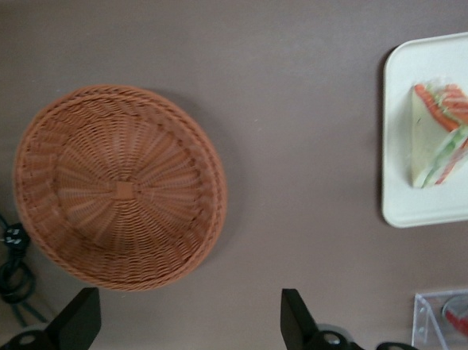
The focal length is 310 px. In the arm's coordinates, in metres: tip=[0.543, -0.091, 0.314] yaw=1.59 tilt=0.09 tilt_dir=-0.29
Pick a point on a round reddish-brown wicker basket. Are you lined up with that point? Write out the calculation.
Round reddish-brown wicker basket: at (121, 182)
Going straight down, the gripper lands at: (210, 184)
Offset right in the image ≈ -0.135 m
Offset up in the image ≈ -0.003 m
Image right, in the arm's axes = (cos(yaw), sin(yaw)) = (cos(1.59), sin(1.59)) = (-0.019, 1.000)
Image up, in the arm's axes = (-sin(yaw), cos(yaw)) = (-1.000, -0.019)
Move = offset right · image right + offset up · image up = -0.135 · (-0.019, 1.000) + (-0.003) · (-1.000, -0.019) = (0.006, -0.135) m
New position = tip + move = (0.543, -0.091) + (0.006, -0.135) = (0.549, -0.226) m
Length of the move = √(0.006² + (-0.135)²) = 0.135 m
Lined up (within 0.02 m)? 0.135 ≥ 0.02, so no
